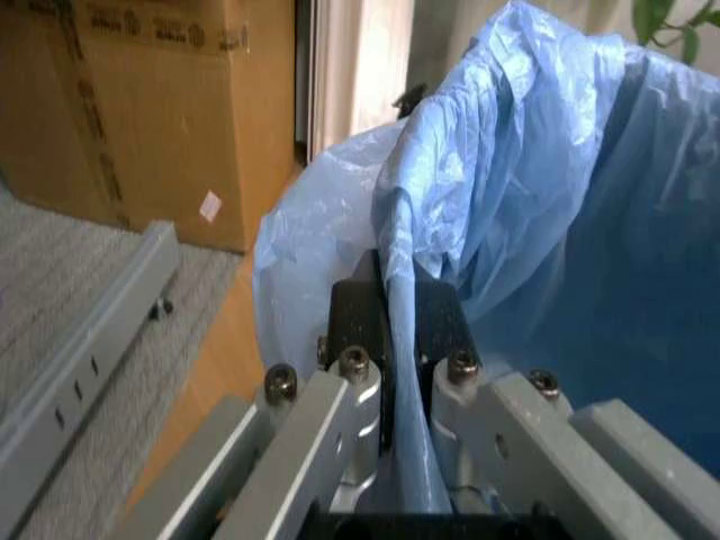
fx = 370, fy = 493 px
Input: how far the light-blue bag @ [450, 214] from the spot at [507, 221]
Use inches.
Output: 1.8 in
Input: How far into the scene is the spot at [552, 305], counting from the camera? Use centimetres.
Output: 21.3 cm
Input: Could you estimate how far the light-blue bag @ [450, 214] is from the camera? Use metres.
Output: 0.149 m
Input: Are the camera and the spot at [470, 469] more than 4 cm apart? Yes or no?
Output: yes
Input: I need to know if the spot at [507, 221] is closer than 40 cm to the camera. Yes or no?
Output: yes
